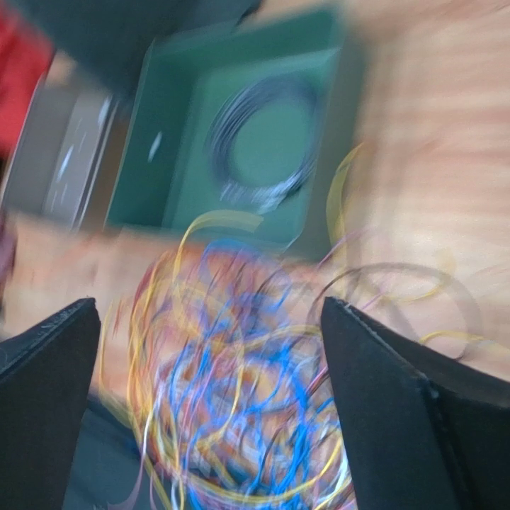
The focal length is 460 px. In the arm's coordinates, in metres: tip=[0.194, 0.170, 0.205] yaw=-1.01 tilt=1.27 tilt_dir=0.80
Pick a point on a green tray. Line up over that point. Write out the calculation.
Green tray: pixel (204, 64)
Spot straight below the gripper: (398, 350)
Gap right in the picture ≈ -0.147 m
Gap up in the picture ≈ 0.292 m
Picture right, in the arm's axes = (cos(yaw), sin(yaw)) = (cos(-1.01), sin(-1.01)) = (0.532, -0.847)
Picture up, in the arm's axes = (-sin(yaw), cos(yaw)) = (0.847, 0.532)
Move = gap right * picture right + gap up * picture up = -0.147 * (0.532, -0.847) + 0.292 * (0.847, 0.532) = (0.169, 0.280) m
New position = tip + move = (0.194, 0.170) + (0.169, 0.280) = (0.363, 0.450) m
Length of the move = sqrt(0.169^2 + 0.280^2) = 0.327 m
Lined up before moving (within 0.02 m)? 0.327 >= 0.02, so no
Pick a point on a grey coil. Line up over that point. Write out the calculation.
Grey coil: pixel (286, 87)
Spot straight below the gripper: (398, 350)
Gap right in the picture ≈ -0.063 m
Gap up in the picture ≈ 0.229 m
Picture right, in the arm's axes = (cos(yaw), sin(yaw)) = (cos(-1.01), sin(-1.01)) = (0.532, -0.847)
Picture up, in the arm's axes = (-sin(yaw), cos(yaw)) = (0.847, 0.532)
Move = gap right * picture right + gap up * picture up = -0.063 * (0.532, -0.847) + 0.229 * (0.847, 0.532) = (0.160, 0.175) m
New position = tip + move = (0.194, 0.170) + (0.160, 0.175) = (0.354, 0.345) m
Length of the move = sqrt(0.160^2 + 0.175^2) = 0.237 m
Lined up before moving (within 0.02 m)? 0.237 >= 0.02, so no
